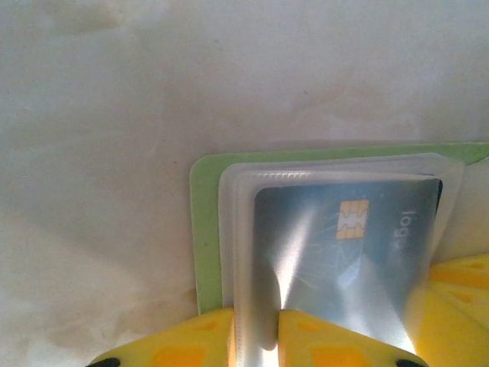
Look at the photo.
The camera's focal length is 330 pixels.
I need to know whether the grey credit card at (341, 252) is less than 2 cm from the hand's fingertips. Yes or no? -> No
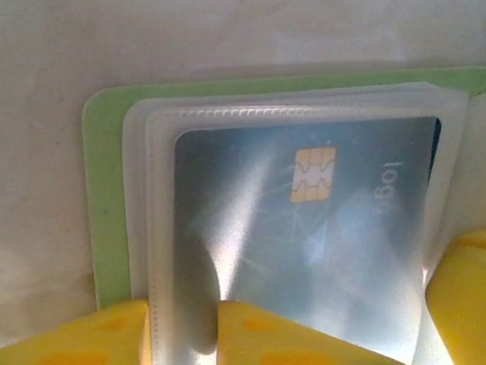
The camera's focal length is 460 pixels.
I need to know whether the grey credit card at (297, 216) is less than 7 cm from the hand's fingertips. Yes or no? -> Yes
